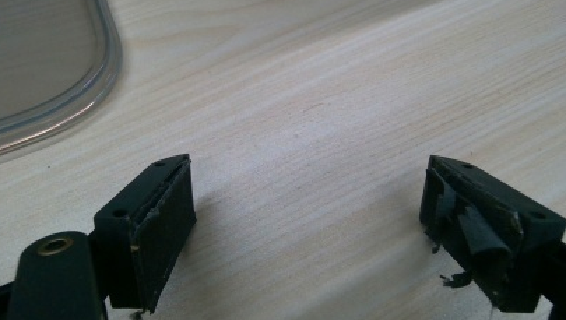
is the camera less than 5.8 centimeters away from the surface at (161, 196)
No
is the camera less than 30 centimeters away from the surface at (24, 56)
Yes
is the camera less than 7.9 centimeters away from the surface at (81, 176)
No
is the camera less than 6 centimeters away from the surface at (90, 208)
No
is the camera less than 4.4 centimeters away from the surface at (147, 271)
No
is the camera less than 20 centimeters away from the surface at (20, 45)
Yes
